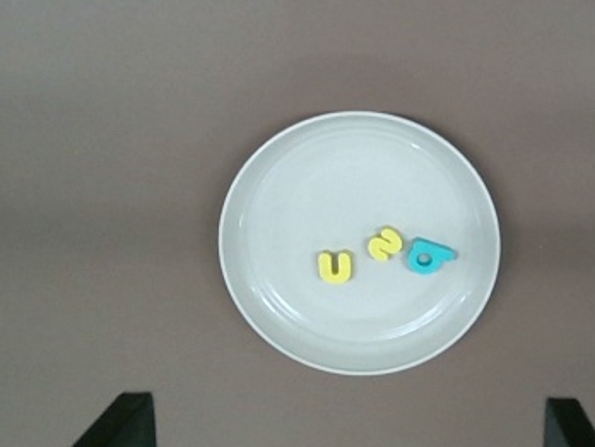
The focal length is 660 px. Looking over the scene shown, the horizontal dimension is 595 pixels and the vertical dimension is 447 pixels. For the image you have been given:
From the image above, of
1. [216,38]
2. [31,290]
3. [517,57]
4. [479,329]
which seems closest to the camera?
[517,57]

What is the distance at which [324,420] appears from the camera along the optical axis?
54.8 centimetres

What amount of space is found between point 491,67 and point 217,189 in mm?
215

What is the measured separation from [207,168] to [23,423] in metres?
0.277

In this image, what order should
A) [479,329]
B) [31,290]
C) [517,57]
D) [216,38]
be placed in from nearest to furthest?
[517,57] < [216,38] < [479,329] < [31,290]

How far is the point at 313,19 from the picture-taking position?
445 mm

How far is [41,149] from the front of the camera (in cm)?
51.1

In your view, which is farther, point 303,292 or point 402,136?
point 303,292

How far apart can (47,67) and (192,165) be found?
0.397 ft

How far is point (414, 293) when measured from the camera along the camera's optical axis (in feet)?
1.620

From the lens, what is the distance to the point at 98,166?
50.8 centimetres

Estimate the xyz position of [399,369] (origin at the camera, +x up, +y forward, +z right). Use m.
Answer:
(-0.108, 0.494, 0.076)

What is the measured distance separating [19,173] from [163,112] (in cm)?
12.1

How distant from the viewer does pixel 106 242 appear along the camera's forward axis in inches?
20.75

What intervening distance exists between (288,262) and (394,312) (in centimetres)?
8.8

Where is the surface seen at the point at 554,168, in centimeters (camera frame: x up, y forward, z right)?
(3.8, 44.8, 18.2)

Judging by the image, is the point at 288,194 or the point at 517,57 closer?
the point at 517,57

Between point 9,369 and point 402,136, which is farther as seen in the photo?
point 9,369

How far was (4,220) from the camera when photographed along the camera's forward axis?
535mm

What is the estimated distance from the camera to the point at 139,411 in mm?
151

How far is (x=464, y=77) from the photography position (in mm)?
439

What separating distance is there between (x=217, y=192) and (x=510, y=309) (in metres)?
0.234

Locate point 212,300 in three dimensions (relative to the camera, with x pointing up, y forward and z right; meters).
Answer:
(-0.058, 0.528, -0.063)
